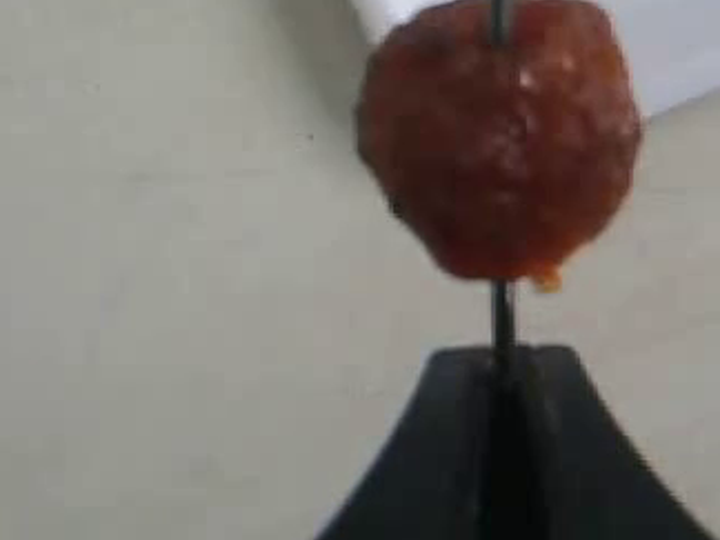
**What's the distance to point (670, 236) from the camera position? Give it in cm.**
19.3 centimetres

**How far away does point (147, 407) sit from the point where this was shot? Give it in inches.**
8.0 inches

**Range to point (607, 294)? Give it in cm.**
19.4 centimetres

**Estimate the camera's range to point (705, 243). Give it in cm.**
19.2 centimetres

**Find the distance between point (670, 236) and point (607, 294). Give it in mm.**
15 millimetres

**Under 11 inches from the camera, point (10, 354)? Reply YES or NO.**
YES

